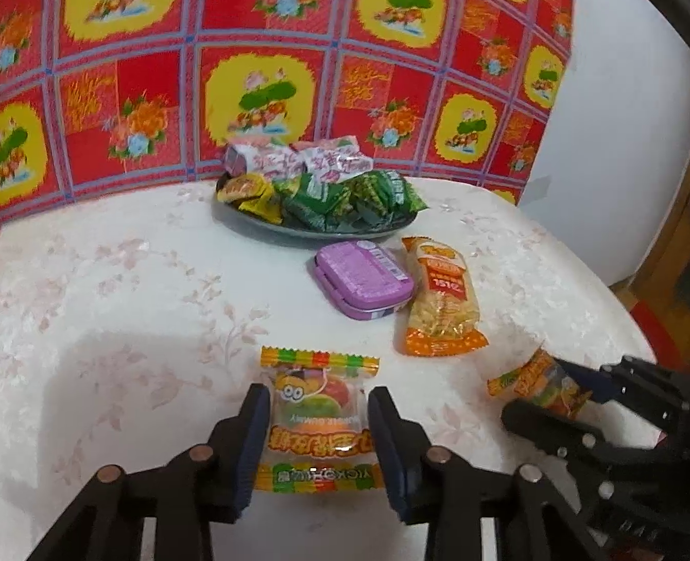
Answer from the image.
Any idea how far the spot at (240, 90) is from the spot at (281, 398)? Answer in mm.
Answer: 297 millimeters
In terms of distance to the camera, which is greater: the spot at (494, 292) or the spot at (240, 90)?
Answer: the spot at (240, 90)
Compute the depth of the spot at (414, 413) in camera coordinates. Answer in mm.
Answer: 133 millimeters
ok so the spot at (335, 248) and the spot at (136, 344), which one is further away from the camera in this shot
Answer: the spot at (335, 248)
